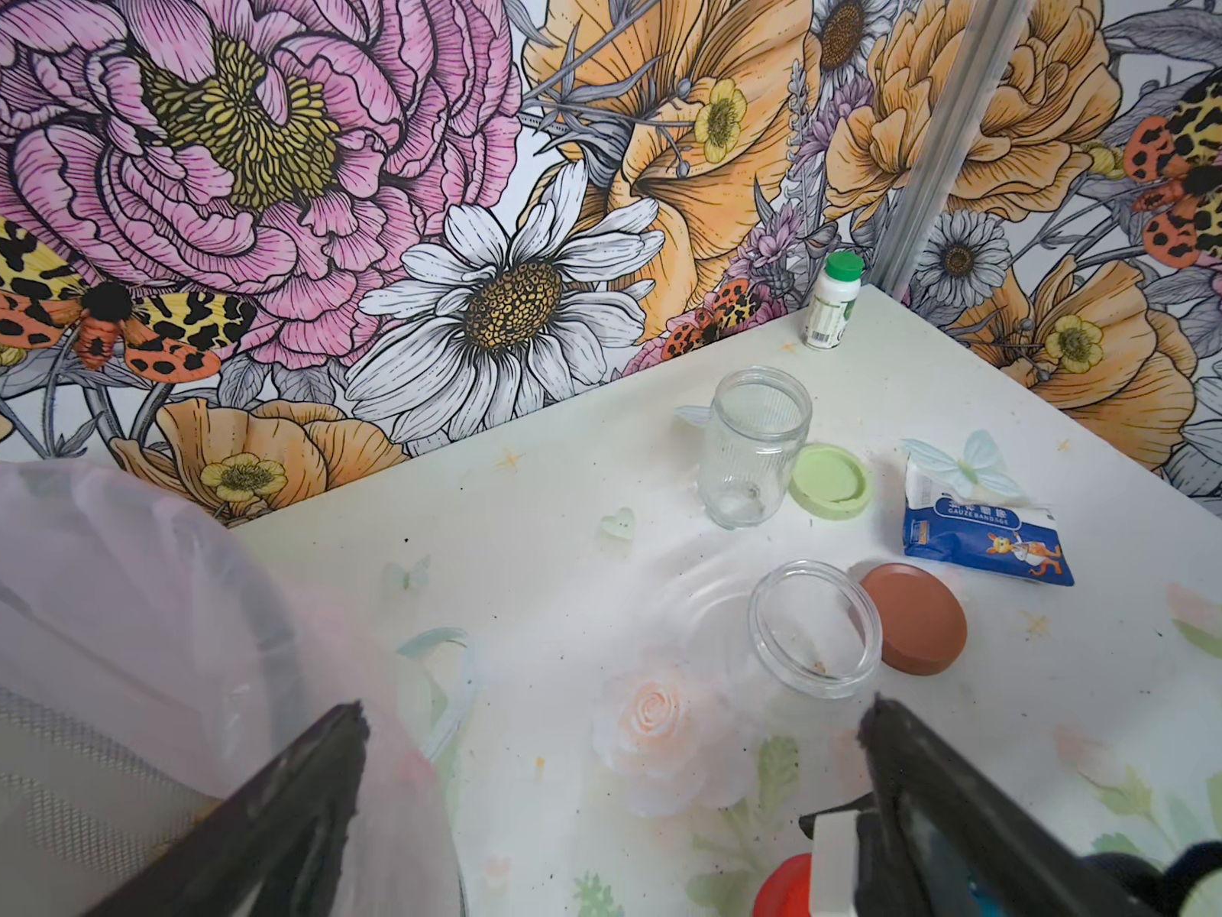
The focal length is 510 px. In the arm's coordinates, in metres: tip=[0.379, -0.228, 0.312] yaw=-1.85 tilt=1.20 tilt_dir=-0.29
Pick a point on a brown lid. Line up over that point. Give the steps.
Brown lid: pixel (924, 625)
Where the gripper would land: (619, 877)
Offset right in the picture ~ 0.243 m
Offset up in the picture ~ 0.146 m
Picture right, in the arm's axes = (cos(yaw), sin(yaw)) = (cos(-1.85), sin(-1.85)) = (-0.276, -0.961)
Picture up, in the arm's axes = (-sin(yaw), cos(yaw)) = (0.961, -0.276)
Move = offset right * picture right + offset up * picture up = 0.243 * (-0.276, -0.961) + 0.146 * (0.961, -0.276) = (0.073, -0.274) m
New position = tip + move = (0.379, -0.228) + (0.073, -0.274) = (0.452, -0.502) m
Length of the move = sqrt(0.073**2 + (-0.274)**2) = 0.284 m
Lined up to begin with (within 0.02 m)? 0.284 >= 0.02, so no
